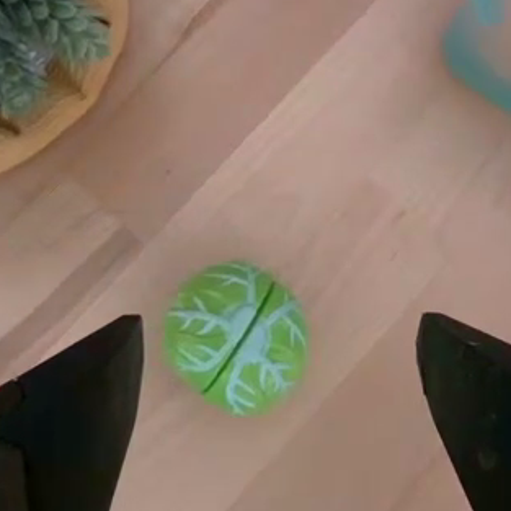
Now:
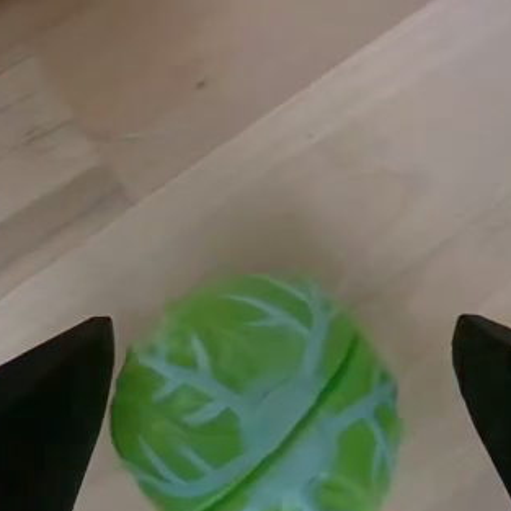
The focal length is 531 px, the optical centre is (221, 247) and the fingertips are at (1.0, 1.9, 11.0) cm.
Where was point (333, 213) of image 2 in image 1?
[255, 225]
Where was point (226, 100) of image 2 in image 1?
[183, 177]
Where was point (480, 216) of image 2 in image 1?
[335, 209]
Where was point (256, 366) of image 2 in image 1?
[225, 302]
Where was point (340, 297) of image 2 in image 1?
[267, 267]
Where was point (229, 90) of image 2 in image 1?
[184, 171]
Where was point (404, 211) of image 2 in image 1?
[294, 216]
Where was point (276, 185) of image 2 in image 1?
[221, 217]
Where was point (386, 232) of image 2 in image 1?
[287, 229]
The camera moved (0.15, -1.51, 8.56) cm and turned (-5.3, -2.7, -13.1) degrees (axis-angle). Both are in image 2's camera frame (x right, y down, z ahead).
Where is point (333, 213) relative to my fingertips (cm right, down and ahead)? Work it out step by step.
Same point in image 1: (255, 225)
Lens distortion: small
Corrected for the turn = (255, 225) rotated by (5.3, 2.7, 13.1) degrees = (290, 187)
Parallax in x = 290 - 333 = -43 px
Pixels from centre = 290 - 221 = 69 px
Depth = (focal length * move right - pixels from centre * move ahead) / parallax = (531 * 0.15 - 69 * 8.56) / (-43) = (79.65 - 590.64) / (-43) = -510.99 / (-43) = 11.9 cm
Right of the camera = (x - centre x) * depth / focal length = (333 - 221) * 11.9 / 531 = 2.5 cm
Down from the camera = (y - centre y) * depth / focal length = (213 - 247) * 11.9 / 531 = -0.8 cm
Offset = (right, down, depth) - fingertips = (2.5, -0.8, 11.9) - (1.0, 1.9, 11.0) = (1.5, -2.7, 0.9) cm
Between the fingers? no
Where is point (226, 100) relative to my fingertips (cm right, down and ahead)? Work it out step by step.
Same point in image 1: (183, 177)
Lens distortion: small
Corrected for the turn = (183, 177) rotated by (5.3, 2.7, 13.1) degrees = (230, 123)
Parallax in y = 123 - 100 = 23 px
Pixels from centre = 123 - 247 = -124 px
Depth = (focal length * move down - pixels from centre * move ahead) / parallax = (531 * (-1.51) - (-124) * 8.56) / 23 = (-801.81 - (-1061.44)) / 23 = 259.63 / 23 = 11.3 cm
Right of the camera = (x - centre x) * depth / focal length = (226 - 221) * 11.3 / 531 = 0.1 cm
Down from the camera = (y - centre y) * depth / focal length = (100 - 247) * 11.3 / 531 = -3.1 cm
Offset = (right, down, depth) - fingertips = (0.1, -3.1, 11.3) - (1.0, 1.9, 11.0) = (-0.9, -5.0, 0.3) cm
Between the fingers? no
